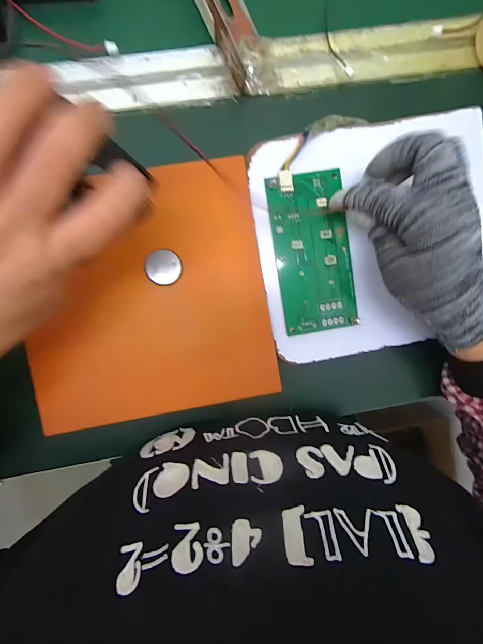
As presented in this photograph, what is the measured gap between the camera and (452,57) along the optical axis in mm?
293

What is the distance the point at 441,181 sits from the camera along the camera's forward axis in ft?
0.682

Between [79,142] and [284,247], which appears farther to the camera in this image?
[284,247]

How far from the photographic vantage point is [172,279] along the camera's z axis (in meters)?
0.270

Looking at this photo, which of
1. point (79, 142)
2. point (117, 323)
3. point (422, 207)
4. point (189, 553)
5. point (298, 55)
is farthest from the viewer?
point (298, 55)

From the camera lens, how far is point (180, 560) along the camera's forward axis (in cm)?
18.0

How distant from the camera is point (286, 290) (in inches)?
11.16

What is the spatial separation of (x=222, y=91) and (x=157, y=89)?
55 mm

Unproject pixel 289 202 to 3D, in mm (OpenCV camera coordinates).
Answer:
(41, -101, 275)

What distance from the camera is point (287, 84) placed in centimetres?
28.6

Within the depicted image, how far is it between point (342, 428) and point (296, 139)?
0.243 meters

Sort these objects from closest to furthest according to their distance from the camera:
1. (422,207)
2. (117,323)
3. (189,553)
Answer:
1. (189,553)
2. (422,207)
3. (117,323)

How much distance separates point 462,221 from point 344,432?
170 mm

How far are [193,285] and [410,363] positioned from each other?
0.840ft

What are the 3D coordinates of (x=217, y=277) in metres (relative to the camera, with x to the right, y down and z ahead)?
(-0.020, -0.038, 0.275)

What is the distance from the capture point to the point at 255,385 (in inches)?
11.25

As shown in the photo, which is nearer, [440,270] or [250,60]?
[440,270]

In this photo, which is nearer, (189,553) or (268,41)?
(189,553)

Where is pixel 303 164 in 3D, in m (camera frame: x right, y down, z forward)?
(0.052, -0.133, 0.273)

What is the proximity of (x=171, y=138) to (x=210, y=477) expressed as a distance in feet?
0.920

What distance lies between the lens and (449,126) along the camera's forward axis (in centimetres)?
28.0

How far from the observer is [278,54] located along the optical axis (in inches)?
11.12

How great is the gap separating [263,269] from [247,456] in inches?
5.95
